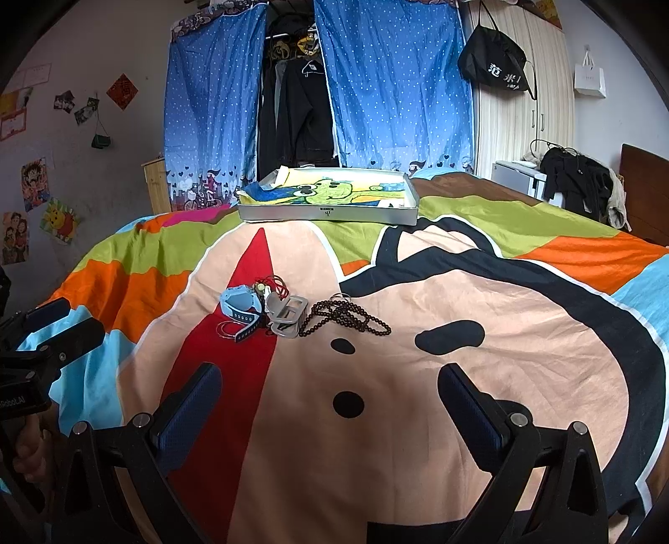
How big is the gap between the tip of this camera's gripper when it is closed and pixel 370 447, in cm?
11.3

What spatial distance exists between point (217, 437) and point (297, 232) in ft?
1.21

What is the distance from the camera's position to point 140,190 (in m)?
1.84

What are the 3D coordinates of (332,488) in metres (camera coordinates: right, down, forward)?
(0.001, 0.151, 0.153)

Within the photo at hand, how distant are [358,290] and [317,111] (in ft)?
3.56

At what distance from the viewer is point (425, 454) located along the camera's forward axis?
168mm

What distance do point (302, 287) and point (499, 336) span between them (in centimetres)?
30.6

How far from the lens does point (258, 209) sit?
0.46 meters

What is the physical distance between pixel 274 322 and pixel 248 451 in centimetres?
17.2

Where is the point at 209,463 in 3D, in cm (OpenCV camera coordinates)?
(-10.3, 14.7, 16.4)

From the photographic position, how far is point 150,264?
47.4cm

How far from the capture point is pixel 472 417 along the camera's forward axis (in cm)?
7.3

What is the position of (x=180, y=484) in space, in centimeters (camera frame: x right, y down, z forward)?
(-12.6, 16.4, 14.2)

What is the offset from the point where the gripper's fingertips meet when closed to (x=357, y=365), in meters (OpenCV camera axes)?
(0.028, 0.043, 0.136)

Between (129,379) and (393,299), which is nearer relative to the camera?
(129,379)

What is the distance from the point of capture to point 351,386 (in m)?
0.24

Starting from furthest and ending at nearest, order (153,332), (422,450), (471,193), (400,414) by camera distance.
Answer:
1. (471,193)
2. (153,332)
3. (400,414)
4. (422,450)

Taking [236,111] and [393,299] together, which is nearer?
[393,299]

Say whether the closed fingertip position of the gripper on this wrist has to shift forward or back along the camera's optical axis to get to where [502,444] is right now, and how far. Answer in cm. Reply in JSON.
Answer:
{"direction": "back", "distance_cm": 7.5}

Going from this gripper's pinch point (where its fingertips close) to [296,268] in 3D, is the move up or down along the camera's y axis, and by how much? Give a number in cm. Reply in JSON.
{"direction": "up", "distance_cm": 7.5}

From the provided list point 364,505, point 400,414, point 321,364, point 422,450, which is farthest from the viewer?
point 321,364

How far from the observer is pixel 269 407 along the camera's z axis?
218mm

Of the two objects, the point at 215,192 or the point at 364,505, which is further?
the point at 215,192

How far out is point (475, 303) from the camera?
1.074 feet

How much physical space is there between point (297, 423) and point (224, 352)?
0.445ft

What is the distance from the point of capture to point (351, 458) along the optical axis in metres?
0.17

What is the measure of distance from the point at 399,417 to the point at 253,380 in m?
0.15
